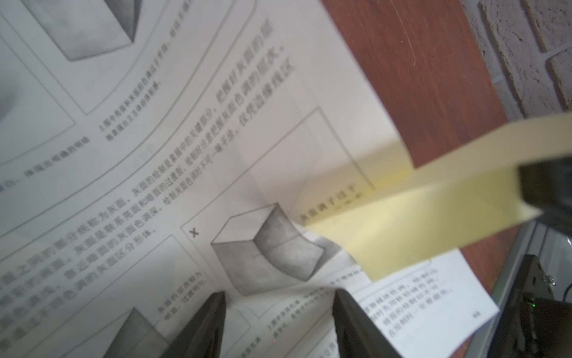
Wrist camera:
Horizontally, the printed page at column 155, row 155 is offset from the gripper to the left.
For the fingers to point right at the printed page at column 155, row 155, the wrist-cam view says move up.
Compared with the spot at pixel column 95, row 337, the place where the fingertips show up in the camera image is higher.
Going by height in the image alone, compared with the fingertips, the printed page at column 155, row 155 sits higher.
